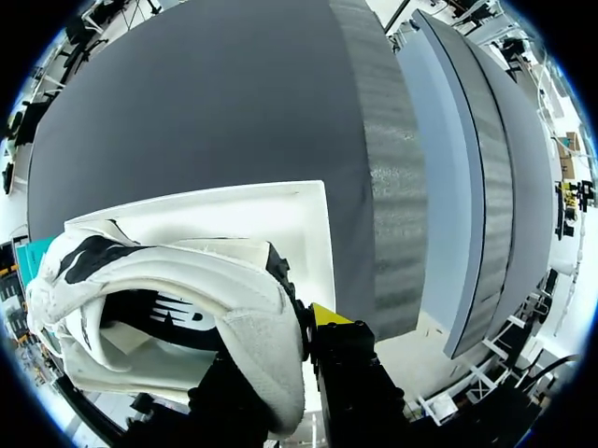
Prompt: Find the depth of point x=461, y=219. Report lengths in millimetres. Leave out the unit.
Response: 368

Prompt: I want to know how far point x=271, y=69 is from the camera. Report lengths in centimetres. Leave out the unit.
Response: 26.3

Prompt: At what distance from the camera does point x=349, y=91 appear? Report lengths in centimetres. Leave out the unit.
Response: 27.8

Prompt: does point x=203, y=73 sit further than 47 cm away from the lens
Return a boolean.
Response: false

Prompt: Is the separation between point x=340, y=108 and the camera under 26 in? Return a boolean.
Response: true

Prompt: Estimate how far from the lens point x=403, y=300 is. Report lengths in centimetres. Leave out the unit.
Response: 33.6

